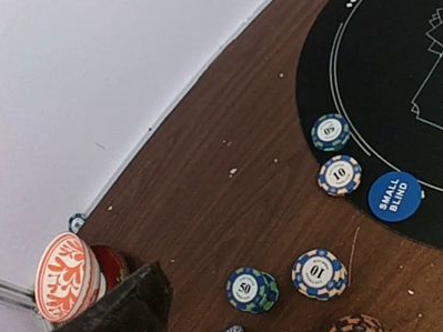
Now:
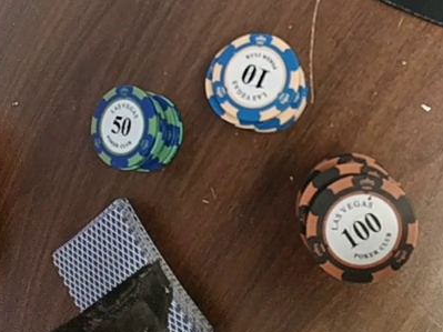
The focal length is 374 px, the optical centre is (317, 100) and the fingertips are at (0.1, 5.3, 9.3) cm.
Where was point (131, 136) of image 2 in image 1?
[249, 294]
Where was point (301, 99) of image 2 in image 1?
[341, 284]
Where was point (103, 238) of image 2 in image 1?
out of view
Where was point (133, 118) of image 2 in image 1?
[252, 285]
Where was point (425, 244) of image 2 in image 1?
out of view
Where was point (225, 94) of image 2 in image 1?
[301, 279]
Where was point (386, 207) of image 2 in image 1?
out of view
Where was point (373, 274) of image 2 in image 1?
out of view
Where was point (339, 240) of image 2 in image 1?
out of view
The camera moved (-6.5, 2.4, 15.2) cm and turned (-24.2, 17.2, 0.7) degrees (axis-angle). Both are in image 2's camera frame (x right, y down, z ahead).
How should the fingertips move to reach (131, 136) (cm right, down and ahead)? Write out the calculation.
In image 1: (249, 294)
Lens distortion: too large to triangulate
Depth by eye ≈ 16.0 cm
Right of the camera ≈ -8.7 cm
Down from the camera ≈ 1.7 cm
From the fingertips = (right, down, depth) − fingertips = (-8.7, 1.7, 16.0) − (0.1, 5.3, 9.3) = (-8.8, -3.6, 6.7) cm
Between the fingers? no
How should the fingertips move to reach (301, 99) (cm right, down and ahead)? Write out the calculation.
In image 1: (341, 284)
Lens distortion: too large to triangulate
Depth by eye ≈ 17.0 cm
Right of the camera = (x − centre x) × depth / focal length = (301 − 317) × 17.0 / 374 = -0.7 cm
Down from the camera = (y − centre y) × depth / focal length = (99 − 100) × 17.0 / 374 = 0.0 cm
From the fingertips = (right, down, depth) − fingertips = (-0.7, 0.0, 17.0) − (0.1, 5.3, 9.3) = (-0.8, -5.3, 7.7) cm
Between the fingers? no
